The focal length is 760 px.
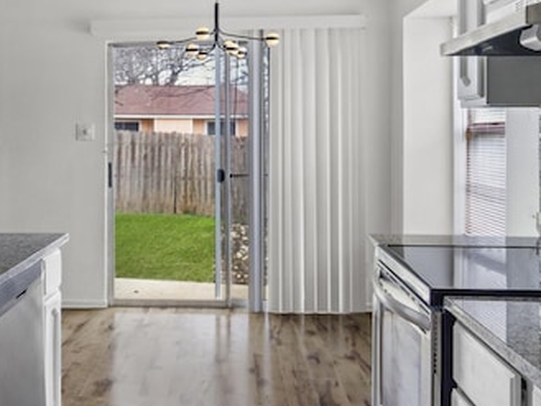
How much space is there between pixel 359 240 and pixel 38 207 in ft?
7.75

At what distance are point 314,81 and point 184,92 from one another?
955mm

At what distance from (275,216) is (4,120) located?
2.14 meters

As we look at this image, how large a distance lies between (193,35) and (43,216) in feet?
5.72

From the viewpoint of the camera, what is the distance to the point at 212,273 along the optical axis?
18.7ft

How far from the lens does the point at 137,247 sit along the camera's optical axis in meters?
5.73

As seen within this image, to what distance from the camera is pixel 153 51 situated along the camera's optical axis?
18.3 ft

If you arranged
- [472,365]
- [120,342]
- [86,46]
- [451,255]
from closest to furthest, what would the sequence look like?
[472,365] → [451,255] → [120,342] → [86,46]

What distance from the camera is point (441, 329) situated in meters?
1.95

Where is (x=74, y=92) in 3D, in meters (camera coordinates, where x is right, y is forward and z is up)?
(-1.45, 5.48, 0.81)

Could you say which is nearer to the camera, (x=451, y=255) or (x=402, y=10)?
(x=451, y=255)

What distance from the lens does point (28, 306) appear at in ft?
7.90

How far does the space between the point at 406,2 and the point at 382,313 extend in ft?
9.44

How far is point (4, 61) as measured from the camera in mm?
5465

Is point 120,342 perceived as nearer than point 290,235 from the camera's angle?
Yes

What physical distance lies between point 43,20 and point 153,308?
2.29 metres

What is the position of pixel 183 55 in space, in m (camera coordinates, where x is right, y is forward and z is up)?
(-0.63, 5.47, 1.08)

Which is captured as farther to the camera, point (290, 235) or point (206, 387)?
point (290, 235)

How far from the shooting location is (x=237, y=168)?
5.61 metres

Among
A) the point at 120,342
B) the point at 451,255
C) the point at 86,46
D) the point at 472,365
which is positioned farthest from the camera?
the point at 86,46

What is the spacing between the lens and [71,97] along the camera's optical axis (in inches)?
216

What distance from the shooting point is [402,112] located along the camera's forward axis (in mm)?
5162

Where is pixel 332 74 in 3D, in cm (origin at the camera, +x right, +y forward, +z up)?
(44, 548, 92)
